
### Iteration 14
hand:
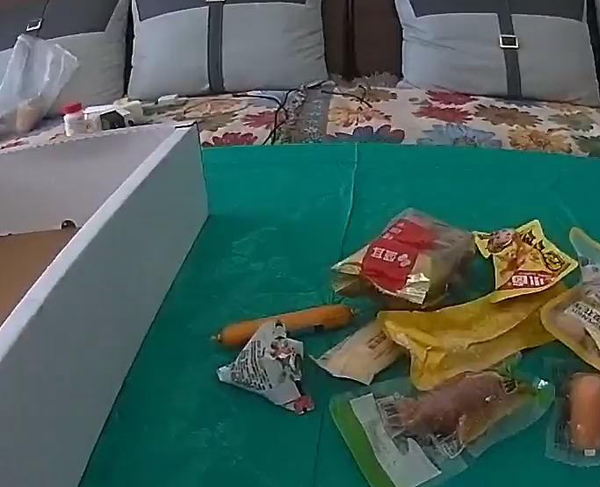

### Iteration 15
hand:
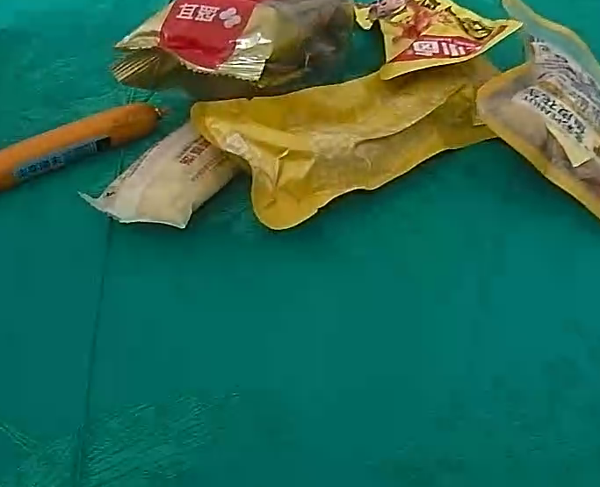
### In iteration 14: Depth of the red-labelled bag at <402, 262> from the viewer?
35 centimeters

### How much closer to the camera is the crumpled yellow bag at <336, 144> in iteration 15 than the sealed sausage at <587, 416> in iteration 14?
7 centimeters

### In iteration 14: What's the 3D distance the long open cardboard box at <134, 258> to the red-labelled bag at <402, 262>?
18 centimeters

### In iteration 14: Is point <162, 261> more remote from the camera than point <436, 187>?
no

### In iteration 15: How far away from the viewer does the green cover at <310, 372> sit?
15 centimeters

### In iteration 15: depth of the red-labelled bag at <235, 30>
20 centimeters

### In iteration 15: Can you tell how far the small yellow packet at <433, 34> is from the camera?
23 centimeters

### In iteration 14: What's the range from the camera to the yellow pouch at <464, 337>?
33 centimeters

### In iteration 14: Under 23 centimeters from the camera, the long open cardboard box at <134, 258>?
no

